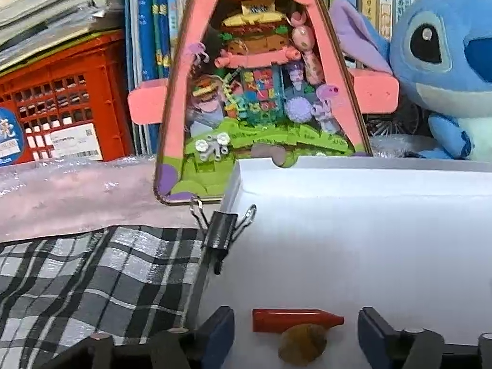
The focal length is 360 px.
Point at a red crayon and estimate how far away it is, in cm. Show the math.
Pixel: (267, 320)
Edge pixels: (252, 320), (344, 321)
Apparent size = √((344 - 252)² + (321 - 320)²) = 92 px
True size ≈ 4.6 cm
Depth = focal length · true size / apparent size = 360 · 4.6 / 92 = 18.0 cm
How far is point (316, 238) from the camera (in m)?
0.235
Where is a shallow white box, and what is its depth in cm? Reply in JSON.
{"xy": [462, 251], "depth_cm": 22.4}
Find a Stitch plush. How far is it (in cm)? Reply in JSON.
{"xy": [464, 54], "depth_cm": 23.0}
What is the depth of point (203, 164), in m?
0.283
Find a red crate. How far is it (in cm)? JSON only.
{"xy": [67, 101], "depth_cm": 30.5}
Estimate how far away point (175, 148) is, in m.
0.266
